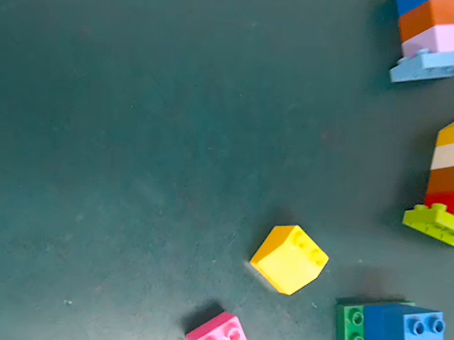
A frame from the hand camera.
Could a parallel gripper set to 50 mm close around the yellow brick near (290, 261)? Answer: yes
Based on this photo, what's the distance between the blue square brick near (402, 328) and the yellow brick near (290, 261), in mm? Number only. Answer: 82
